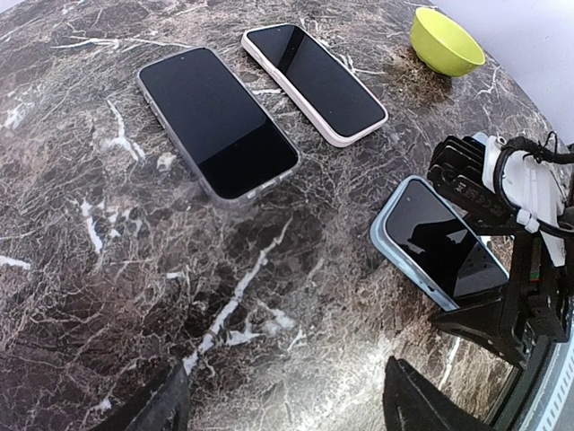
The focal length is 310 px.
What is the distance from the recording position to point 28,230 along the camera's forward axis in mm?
164

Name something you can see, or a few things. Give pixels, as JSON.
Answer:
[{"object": "yellow-green bowl", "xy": [446, 40]}]

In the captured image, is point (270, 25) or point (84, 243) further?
point (270, 25)

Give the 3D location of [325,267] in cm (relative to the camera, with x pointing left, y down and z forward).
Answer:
(-3.1, 3.4, 20.6)

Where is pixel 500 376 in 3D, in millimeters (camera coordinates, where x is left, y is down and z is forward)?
(-200, 144, 202)

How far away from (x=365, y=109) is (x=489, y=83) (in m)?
0.315

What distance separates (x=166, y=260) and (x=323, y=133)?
6.07 inches

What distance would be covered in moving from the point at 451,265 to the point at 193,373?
0.664 ft

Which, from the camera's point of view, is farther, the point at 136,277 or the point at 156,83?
the point at 156,83

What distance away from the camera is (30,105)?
0.645 ft

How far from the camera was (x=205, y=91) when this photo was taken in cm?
22.6

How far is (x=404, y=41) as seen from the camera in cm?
35.4

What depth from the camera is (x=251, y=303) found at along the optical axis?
0.608 feet

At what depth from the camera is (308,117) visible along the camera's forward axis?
0.245 metres

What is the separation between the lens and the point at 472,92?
0.352m

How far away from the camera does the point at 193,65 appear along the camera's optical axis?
233mm

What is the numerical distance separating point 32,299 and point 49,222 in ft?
0.177

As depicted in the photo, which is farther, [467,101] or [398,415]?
[467,101]
